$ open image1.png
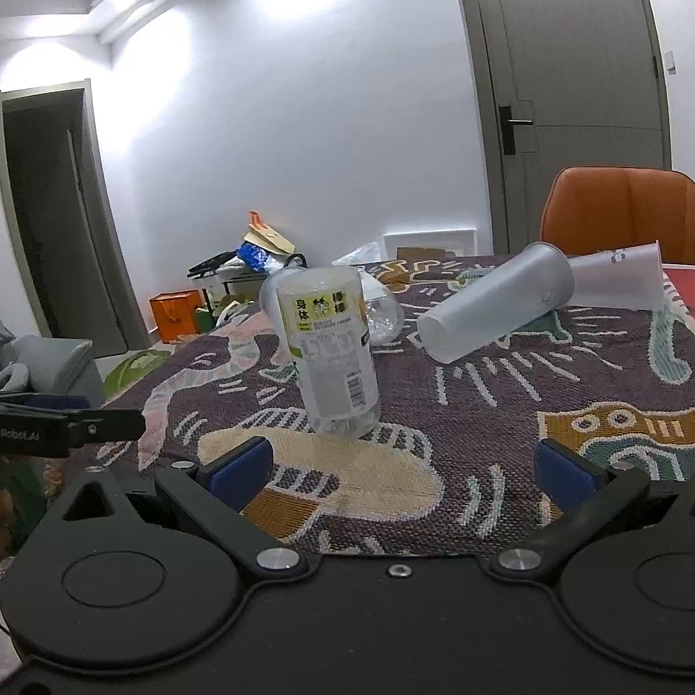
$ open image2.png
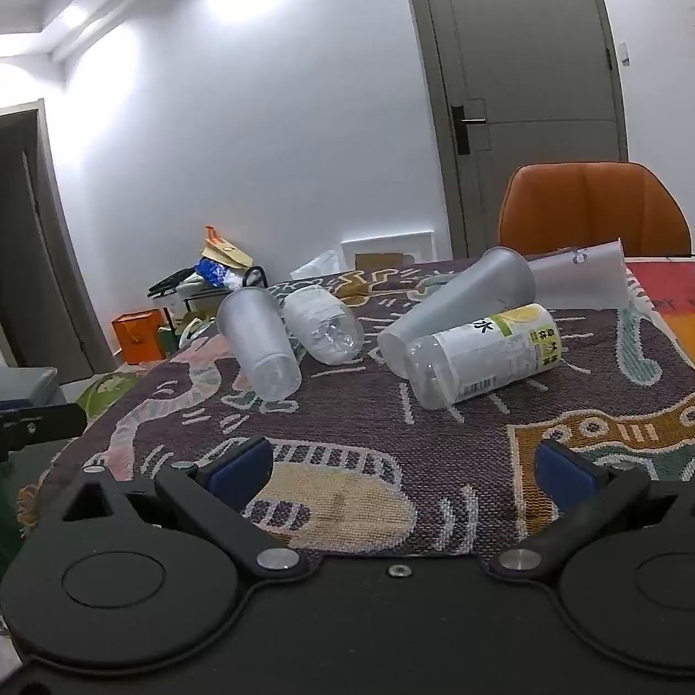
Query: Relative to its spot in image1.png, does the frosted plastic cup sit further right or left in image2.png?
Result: left
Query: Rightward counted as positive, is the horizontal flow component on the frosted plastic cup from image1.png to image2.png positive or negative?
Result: negative
